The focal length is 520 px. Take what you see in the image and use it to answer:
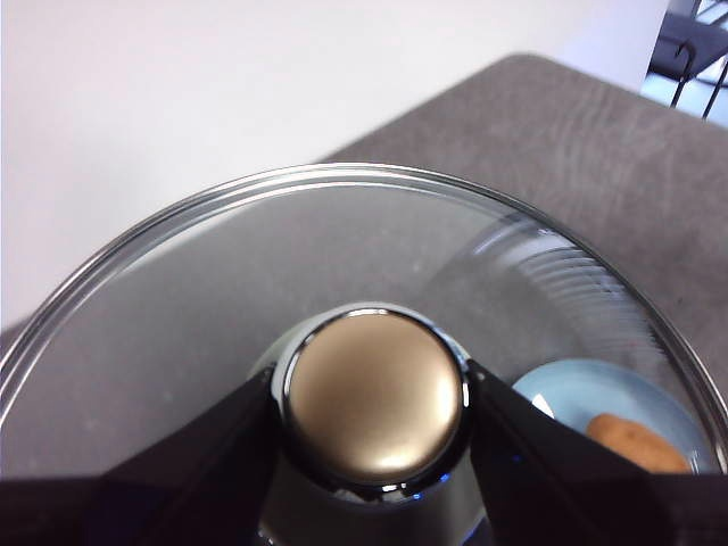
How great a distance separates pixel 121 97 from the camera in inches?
23.60

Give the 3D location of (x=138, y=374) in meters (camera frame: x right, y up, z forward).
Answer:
(-0.257, -0.111, 0.570)

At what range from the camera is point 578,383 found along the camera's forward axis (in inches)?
21.31

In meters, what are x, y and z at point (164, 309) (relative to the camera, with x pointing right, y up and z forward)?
(-0.258, -0.045, 0.643)

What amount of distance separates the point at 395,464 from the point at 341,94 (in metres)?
0.80

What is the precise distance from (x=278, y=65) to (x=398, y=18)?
22.9cm

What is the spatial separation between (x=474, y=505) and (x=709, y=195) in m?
0.78

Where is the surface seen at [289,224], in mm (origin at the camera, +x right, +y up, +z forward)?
(-119, 70, 739)

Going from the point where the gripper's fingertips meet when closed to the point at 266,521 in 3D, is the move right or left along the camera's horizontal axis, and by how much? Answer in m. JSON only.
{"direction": "left", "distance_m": 0.024}

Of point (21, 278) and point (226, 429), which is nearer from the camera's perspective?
point (226, 429)

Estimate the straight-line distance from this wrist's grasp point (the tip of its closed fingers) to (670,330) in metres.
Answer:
0.11

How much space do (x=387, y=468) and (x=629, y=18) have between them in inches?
63.07

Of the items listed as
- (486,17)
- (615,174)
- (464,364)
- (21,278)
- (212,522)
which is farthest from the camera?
(486,17)

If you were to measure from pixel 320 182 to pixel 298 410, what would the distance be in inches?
4.95

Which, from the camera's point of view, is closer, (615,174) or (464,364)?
(464,364)

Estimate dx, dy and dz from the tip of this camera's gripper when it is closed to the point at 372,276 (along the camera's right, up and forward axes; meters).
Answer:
(0.000, 0.023, 0.502)

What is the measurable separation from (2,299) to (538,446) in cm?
72.8

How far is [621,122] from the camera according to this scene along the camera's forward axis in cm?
87.8

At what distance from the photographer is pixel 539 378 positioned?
540mm

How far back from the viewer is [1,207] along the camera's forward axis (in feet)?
1.90

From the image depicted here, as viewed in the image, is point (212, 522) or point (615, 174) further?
point (615, 174)

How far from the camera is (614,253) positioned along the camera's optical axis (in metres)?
0.68

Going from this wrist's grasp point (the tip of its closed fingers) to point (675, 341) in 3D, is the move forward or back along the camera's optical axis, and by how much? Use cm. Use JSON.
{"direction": "forward", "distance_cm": 4.1}

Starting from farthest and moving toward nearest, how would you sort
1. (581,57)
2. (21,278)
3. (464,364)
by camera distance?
(581,57)
(21,278)
(464,364)

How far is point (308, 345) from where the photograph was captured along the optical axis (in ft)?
0.35

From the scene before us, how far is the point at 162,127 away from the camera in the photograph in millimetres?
651

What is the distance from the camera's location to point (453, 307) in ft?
1.99
